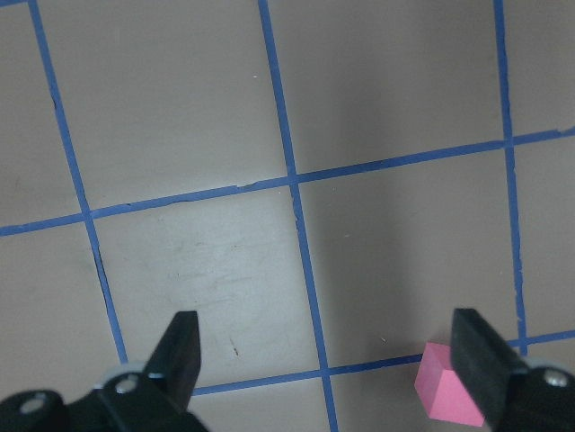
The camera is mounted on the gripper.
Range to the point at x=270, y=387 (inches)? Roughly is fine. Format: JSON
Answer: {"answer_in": 20}
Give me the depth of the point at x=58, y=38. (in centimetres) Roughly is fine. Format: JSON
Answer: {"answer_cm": 44}
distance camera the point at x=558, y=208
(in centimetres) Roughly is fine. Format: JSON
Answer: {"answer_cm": 47}
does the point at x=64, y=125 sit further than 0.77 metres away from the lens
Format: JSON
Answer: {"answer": false}
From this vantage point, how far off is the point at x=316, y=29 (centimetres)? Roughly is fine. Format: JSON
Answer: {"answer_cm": 44}
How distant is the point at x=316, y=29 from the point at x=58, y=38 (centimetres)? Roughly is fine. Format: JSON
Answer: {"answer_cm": 27}
